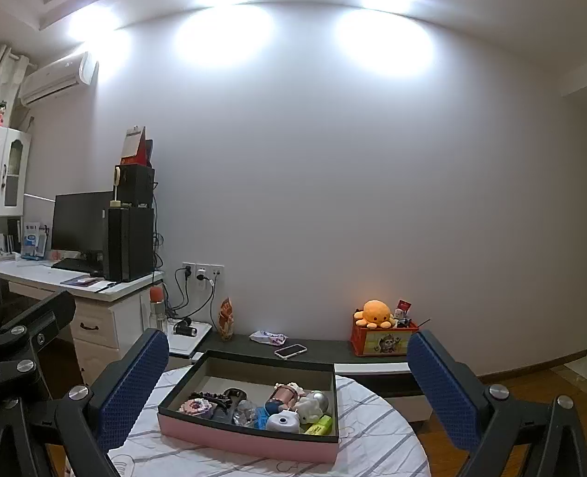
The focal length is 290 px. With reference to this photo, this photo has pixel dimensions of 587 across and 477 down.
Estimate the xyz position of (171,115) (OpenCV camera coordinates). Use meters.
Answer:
(-0.714, -0.736, 1.477)

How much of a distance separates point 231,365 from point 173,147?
1342mm

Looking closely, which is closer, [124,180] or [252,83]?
[124,180]

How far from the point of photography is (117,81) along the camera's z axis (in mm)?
1468

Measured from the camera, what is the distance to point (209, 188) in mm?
1500

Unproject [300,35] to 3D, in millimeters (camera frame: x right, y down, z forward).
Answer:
(50, -1256, 1443)

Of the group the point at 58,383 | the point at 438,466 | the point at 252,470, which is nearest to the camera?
the point at 252,470

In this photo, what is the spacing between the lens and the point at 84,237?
4.434 ft

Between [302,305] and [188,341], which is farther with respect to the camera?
[302,305]

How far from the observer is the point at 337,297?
60.31 inches

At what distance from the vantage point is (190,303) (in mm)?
1528

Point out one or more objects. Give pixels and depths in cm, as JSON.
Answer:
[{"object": "pink-sided tray", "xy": [245, 436], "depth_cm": 33.2}, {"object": "pink doll", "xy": [287, 392], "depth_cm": 46.3}, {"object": "low dark shelf", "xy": [319, 346], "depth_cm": 143.9}, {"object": "orange plush", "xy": [377, 314], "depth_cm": 132.8}, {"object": "phone", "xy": [290, 351], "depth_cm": 137.3}, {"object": "yellow marker", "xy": [319, 425], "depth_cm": 39.8}]

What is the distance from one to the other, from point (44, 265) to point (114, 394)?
1.99m

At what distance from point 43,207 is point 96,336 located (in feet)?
4.33

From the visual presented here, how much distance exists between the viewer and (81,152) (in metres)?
1.50

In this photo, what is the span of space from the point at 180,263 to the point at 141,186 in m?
0.49

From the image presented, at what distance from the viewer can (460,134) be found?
1.48 metres

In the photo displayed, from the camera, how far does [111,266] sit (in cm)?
118.5
